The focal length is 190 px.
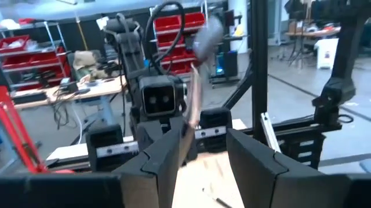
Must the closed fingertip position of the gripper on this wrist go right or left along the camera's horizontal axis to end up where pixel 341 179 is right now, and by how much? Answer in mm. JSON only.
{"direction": "right", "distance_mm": 20}

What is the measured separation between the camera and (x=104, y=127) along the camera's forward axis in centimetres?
22.7

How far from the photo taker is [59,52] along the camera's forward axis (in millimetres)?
3717

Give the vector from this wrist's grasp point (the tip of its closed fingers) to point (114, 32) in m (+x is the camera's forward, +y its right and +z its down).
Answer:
(0.299, -0.168, -0.181)

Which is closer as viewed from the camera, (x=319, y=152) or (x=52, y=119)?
(x=319, y=152)

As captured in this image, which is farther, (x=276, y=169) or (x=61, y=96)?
(x=61, y=96)

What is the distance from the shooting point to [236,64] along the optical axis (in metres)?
4.09

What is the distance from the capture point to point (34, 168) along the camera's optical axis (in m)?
0.47

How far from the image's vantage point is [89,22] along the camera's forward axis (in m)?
3.77

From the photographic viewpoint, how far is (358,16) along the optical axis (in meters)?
0.48

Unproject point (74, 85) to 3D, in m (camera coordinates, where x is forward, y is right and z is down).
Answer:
(1.950, -1.172, -0.209)

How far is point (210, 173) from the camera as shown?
51.5 cm

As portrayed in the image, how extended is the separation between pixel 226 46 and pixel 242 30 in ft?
1.50

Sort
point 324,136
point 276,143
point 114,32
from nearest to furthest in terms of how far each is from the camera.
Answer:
1. point 114,32
2. point 276,143
3. point 324,136

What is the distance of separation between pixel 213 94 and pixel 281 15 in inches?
106.85

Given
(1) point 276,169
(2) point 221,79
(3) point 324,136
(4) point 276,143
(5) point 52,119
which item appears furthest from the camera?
(2) point 221,79

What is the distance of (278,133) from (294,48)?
4711mm

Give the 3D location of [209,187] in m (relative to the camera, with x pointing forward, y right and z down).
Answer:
(0.468, 0.056, 0.205)

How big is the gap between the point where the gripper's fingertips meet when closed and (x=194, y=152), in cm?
13.6

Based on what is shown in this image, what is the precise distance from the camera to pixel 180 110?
269 mm

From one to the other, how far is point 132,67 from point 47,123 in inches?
144.52

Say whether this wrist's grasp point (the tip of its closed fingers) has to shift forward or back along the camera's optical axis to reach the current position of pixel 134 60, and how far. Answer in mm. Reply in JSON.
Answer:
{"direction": "forward", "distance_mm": 284}

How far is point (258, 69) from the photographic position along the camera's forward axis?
51.5 cm

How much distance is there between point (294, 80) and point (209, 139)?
408.1 centimetres

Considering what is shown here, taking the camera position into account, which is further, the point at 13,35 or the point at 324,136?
the point at 13,35

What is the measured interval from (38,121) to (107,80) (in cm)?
215.5

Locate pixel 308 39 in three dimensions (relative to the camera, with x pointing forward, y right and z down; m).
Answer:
(4.190, 2.744, -1.511)
